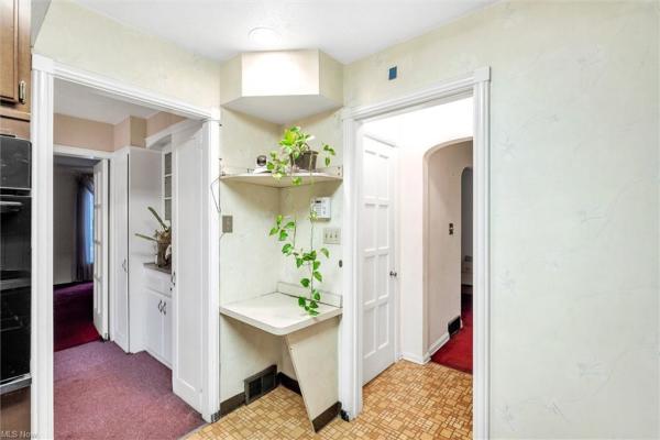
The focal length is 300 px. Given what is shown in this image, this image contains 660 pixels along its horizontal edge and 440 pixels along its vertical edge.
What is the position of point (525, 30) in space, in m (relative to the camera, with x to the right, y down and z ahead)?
(0.90, -0.88, 1.39)

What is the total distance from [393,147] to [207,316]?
6.86 feet

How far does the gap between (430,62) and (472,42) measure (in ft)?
0.73

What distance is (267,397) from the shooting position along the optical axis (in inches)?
90.5

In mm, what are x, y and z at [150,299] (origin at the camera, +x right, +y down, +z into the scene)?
(-1789, 793, 2988)

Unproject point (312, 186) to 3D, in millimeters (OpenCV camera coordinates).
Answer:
(-128, -252, 2252)

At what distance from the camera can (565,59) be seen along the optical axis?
1.29m

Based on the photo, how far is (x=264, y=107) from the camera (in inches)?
82.7

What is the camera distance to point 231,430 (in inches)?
75.9

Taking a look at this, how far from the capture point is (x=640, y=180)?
115 cm

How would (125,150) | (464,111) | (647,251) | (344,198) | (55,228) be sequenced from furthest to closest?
(55,228)
(125,150)
(464,111)
(344,198)
(647,251)

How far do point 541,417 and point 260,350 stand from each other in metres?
1.79

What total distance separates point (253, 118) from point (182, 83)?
0.54m

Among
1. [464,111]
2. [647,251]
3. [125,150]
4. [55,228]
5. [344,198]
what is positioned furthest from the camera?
[55,228]

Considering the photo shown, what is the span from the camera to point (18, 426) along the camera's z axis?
1.20 m

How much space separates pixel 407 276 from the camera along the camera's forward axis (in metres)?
2.89

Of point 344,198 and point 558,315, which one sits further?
point 344,198

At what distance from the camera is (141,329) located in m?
3.08

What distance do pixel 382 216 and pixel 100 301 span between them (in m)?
3.29

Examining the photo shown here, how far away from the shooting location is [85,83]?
1.49m

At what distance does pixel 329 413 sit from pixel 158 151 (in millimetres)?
2957

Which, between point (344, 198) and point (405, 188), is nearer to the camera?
point (344, 198)

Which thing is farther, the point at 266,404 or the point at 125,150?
the point at 125,150
